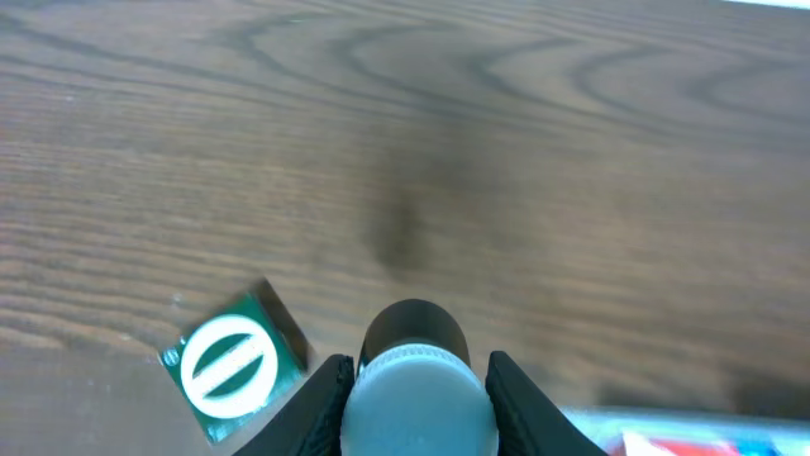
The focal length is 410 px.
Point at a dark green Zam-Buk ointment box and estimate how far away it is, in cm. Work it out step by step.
Location: (234, 365)
Edge pixels: (209, 319), (269, 404)
Size in pixels = sqrt((269 - 209)**2 + (404 - 319)**2) = 104 px
Physical size ~ 6.3 cm
Distance from the camera = focal length * physical size / size in pixels = 410 * 6.3 / 104 = 24.8 cm
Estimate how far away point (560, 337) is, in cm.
28.7
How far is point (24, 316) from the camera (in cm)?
27.0
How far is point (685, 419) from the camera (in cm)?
27.6
